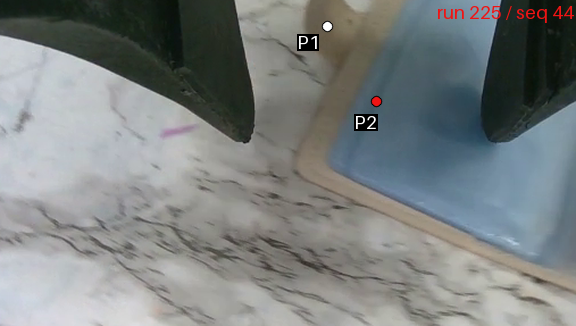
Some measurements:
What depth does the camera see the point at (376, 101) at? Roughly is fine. About 159 millimeters
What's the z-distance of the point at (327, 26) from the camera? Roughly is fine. About 174 millimeters
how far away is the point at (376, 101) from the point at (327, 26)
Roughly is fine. About 34 millimeters
